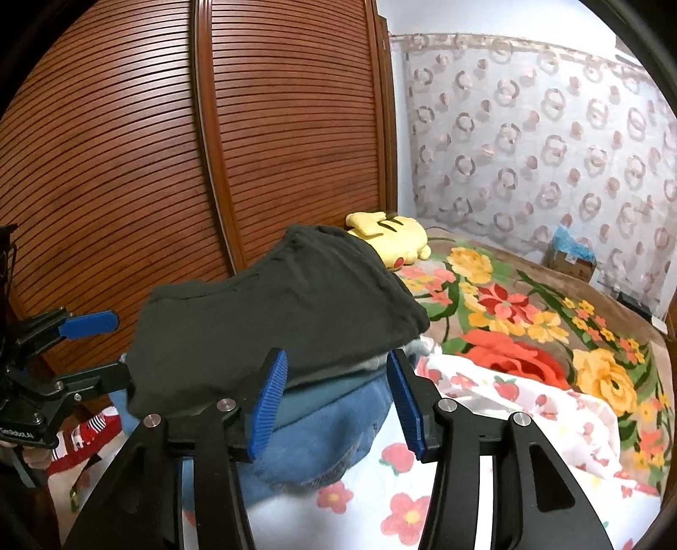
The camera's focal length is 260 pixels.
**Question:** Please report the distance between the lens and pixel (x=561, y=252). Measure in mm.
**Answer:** 1120

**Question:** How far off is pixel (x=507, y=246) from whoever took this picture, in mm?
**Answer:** 1528

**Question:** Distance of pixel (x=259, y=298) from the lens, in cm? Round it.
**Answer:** 20

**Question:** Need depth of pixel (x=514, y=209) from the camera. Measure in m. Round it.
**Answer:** 1.38

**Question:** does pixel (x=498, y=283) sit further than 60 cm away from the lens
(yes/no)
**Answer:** yes

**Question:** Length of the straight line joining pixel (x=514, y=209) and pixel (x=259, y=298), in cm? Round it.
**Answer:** 178

